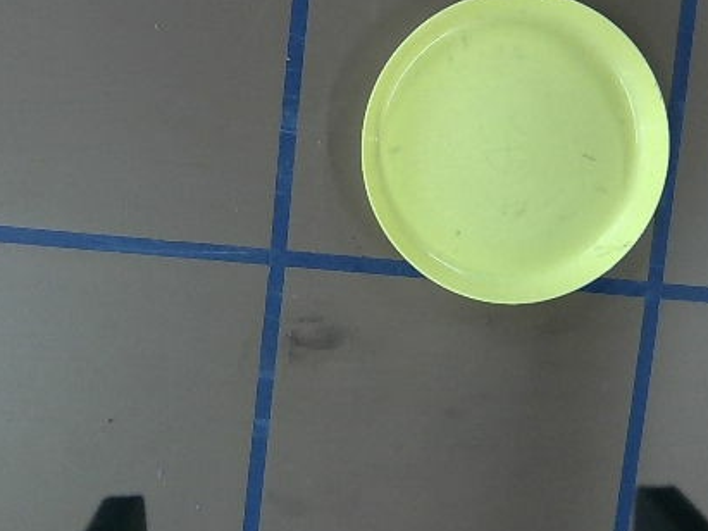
estimated 3D distance, the spot at (164, 185) to the spot at (291, 52):
11.0cm
camera-to-yellow plate at (514, 145) distance:
48.2cm
the spot at (291, 52) depth value:
46.5cm
the spot at (12, 311) camera distance:
47.5cm
depth reading for the spot at (164, 185):
47.1cm
